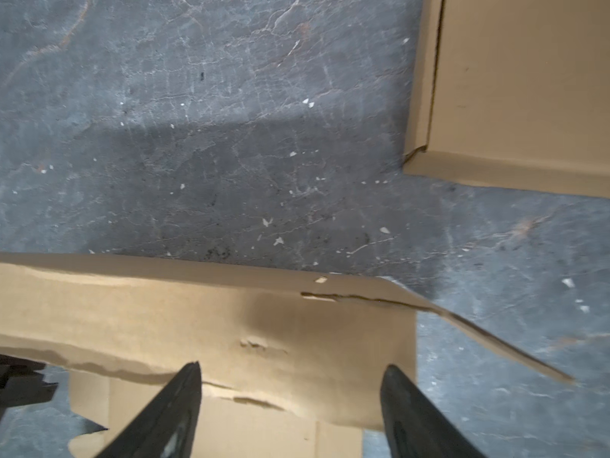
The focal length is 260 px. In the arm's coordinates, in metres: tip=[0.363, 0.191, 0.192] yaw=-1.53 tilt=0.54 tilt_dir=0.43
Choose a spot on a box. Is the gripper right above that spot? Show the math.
Box: at (542, 105)
Where the gripper would land: (296, 356)
Gap right in the picture ≈ 0.162 m
Gap up in the picture ≈ 0.136 m
Picture right, in the arm's axes = (cos(yaw), sin(yaw)) = (cos(-1.53), sin(-1.53)) = (0.041, -0.999)
Picture up, in the arm's axes = (-sin(yaw), cos(yaw)) = (0.999, 0.041)
Move = gap right · picture right + gap up · picture up = 0.162 · (0.041, -0.999) + 0.136 · (0.999, 0.041) = (0.143, -0.156) m
Target = tip + move = (0.363, 0.191) + (0.143, -0.156) = (0.506, 0.035) m
Distance to move = √(0.143² + (-0.156)²) = 0.212 m
Lined up (within 0.02 m)? 0.212 ≥ 0.02, so no
